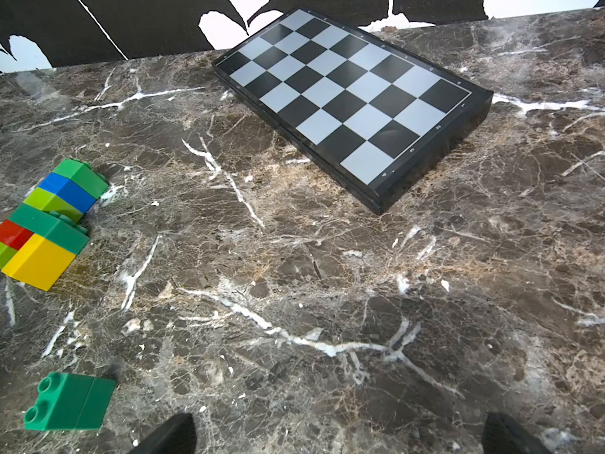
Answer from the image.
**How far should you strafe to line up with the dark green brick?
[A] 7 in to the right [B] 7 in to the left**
[B] 7 in to the left

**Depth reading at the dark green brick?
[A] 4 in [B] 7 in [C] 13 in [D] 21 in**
[B] 7 in

